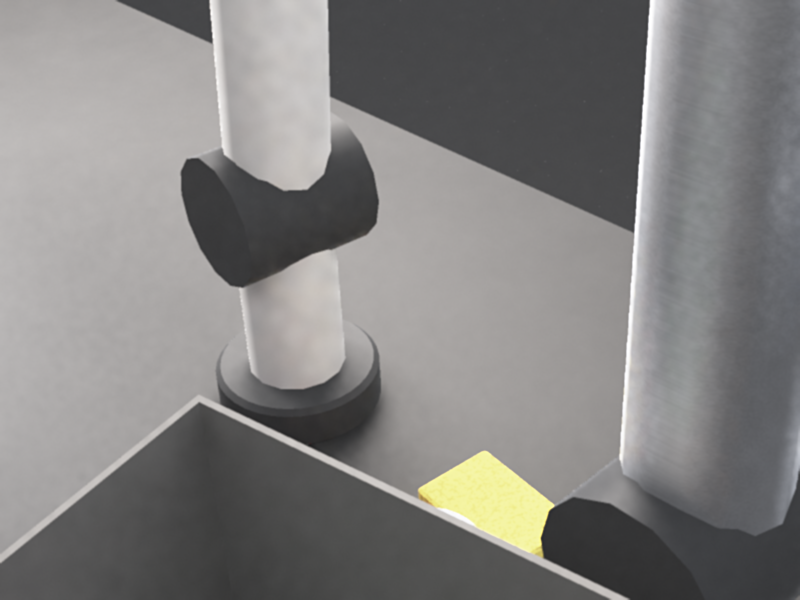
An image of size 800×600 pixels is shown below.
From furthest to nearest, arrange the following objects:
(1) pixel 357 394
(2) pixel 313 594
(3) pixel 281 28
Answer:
(1) pixel 357 394
(3) pixel 281 28
(2) pixel 313 594

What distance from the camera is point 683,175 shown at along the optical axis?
0.52m

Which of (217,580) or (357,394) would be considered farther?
(357,394)

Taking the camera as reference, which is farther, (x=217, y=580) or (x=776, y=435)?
(x=217, y=580)

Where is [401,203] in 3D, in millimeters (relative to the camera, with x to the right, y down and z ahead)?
(1, -89, 1231)

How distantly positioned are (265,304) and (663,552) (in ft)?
1.31

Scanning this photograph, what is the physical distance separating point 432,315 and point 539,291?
3.71 inches

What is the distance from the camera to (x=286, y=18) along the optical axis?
78.7cm

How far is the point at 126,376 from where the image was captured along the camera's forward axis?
1.04 metres

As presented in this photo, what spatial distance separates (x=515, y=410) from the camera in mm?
991

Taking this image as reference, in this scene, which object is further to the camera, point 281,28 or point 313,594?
point 281,28

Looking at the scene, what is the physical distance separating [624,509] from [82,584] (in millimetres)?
262

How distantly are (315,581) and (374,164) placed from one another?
65.6 cm

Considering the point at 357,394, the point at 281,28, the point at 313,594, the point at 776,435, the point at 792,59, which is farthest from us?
the point at 357,394

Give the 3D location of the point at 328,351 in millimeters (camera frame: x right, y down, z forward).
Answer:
(-52, 37, 962)

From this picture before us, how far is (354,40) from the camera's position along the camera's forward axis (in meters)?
3.23

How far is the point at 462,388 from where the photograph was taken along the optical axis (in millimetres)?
1014

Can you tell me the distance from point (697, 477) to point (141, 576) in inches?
11.21

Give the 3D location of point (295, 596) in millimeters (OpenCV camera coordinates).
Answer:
(-56, 160, 717)

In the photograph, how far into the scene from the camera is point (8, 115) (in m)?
1.40

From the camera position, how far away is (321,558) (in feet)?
2.23

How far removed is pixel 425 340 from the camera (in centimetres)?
106.4

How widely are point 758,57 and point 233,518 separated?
380mm
